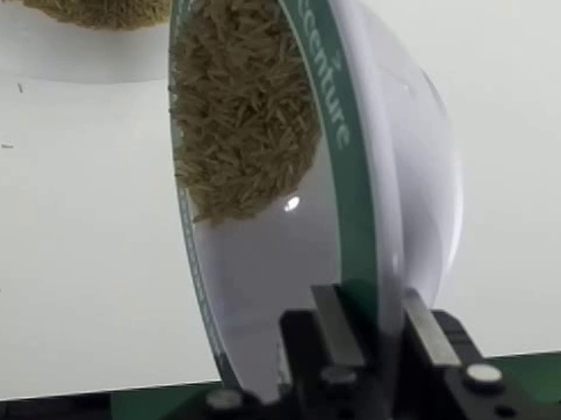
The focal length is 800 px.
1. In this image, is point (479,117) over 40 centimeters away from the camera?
yes
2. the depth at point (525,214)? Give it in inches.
about 23.7 inches
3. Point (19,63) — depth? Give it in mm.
about 431 millimeters
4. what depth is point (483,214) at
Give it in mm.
about 596 millimeters
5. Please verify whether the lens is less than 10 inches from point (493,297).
no
